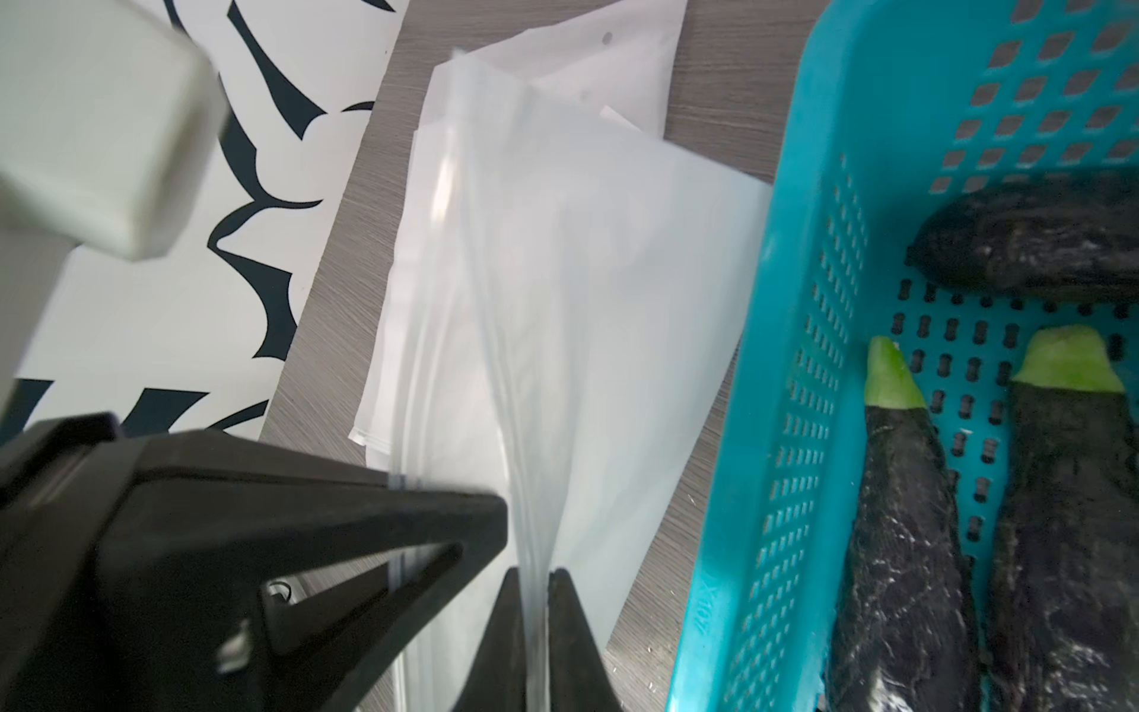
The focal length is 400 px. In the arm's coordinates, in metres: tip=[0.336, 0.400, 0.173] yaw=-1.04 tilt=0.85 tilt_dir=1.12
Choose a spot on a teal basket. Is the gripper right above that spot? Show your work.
Teal basket: at (955, 97)
Where the gripper would land: (697, 511)
Offset right in the picture: about 0.109 m
Offset up in the picture: about 0.141 m
Picture right, in the arm's axes = (cos(yaw), sin(yaw)) = (cos(-1.04), sin(-1.04)) = (0.506, -0.862)
Picture up, in the arm's axes = (-sin(yaw), cos(yaw)) = (0.862, 0.506)
Move = offset right * picture right + offset up * picture up = 0.109 * (0.506, -0.862) + 0.141 * (0.862, 0.506) = (0.177, -0.023) m
Goal = tip + move = (0.336, 0.400) + (0.177, -0.023) = (0.513, 0.377) m
Length of the move = sqrt(0.177^2 + (-0.023)^2) = 0.178 m
Lined up (within 0.02 m)? 0.178 >= 0.02, so no
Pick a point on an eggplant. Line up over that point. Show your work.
Eggplant: at (903, 639)
Where the gripper would land: (697, 511)
Offset right in the picture: about 0.076 m
Offset up in the picture: about -0.030 m
Picture right, in the arm's axes = (cos(yaw), sin(yaw)) = (cos(-1.04), sin(-1.04)) = (0.506, -0.862)
Picture up, in the arm's axes = (-sin(yaw), cos(yaw)) = (0.862, 0.506)
Move = offset right * picture right + offset up * picture up = 0.076 * (0.506, -0.862) + (-0.030) * (0.862, 0.506) = (0.013, -0.081) m
Goal = tip + move = (0.336, 0.400) + (0.013, -0.081) = (0.349, 0.319) m
Length of the move = sqrt(0.013^2 + (-0.081)^2) = 0.082 m
Lined up already (within 0.02 m)? 0.082 >= 0.02, so no
